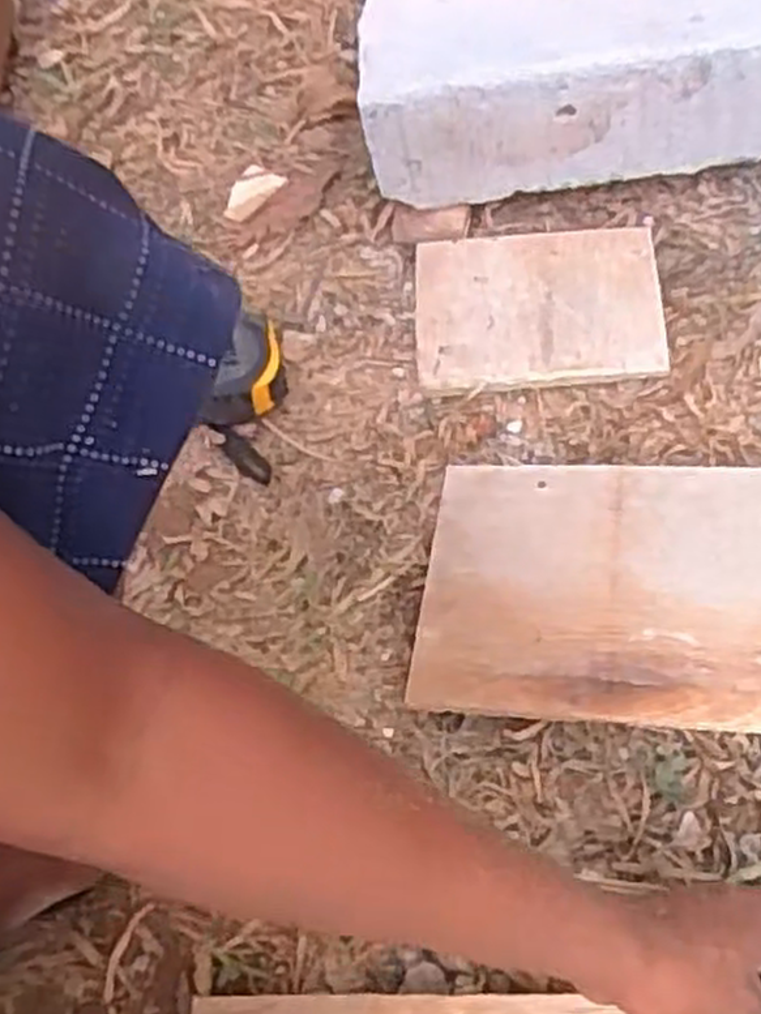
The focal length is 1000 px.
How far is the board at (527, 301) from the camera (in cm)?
74.0
